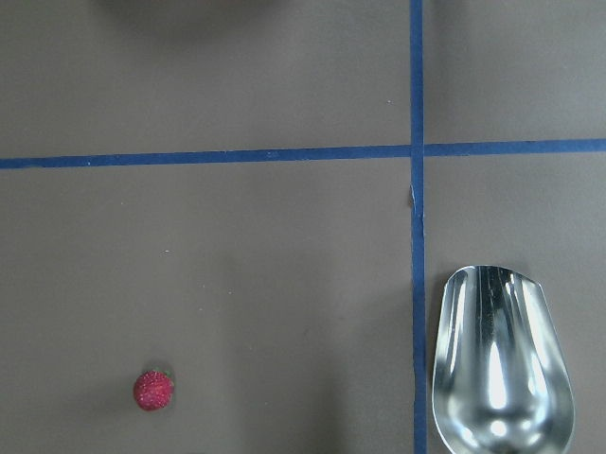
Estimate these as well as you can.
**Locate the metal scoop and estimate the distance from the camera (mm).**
column 501, row 364, 331 millimeters

